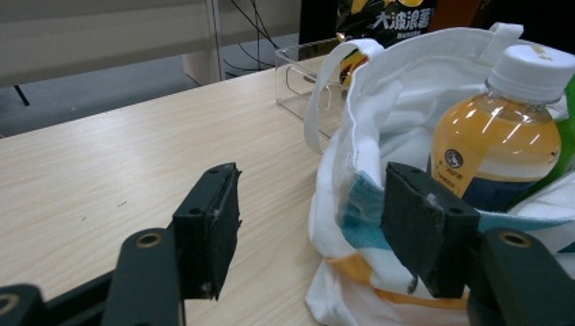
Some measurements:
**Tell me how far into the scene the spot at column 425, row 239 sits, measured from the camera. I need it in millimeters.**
In this image, the depth of the spot at column 425, row 239 is roughly 78 mm.

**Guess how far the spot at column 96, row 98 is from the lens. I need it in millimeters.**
In this image, the depth of the spot at column 96, row 98 is roughly 1803 mm.

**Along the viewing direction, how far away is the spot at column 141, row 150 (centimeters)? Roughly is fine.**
Looking through the camera, the spot at column 141, row 150 is about 35 cm away.

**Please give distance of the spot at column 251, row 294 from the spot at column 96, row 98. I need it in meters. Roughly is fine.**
Measured in 3D, the distance from the spot at column 251, row 294 to the spot at column 96, row 98 is 2.02 m.

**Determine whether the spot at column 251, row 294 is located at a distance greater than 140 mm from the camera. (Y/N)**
Y

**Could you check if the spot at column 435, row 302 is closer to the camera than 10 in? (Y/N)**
Y

